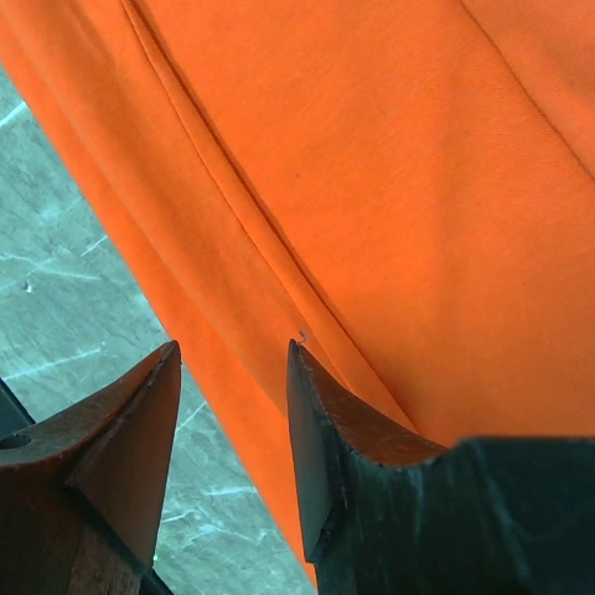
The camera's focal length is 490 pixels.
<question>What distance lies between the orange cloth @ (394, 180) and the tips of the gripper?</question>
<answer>3.3 inches</answer>
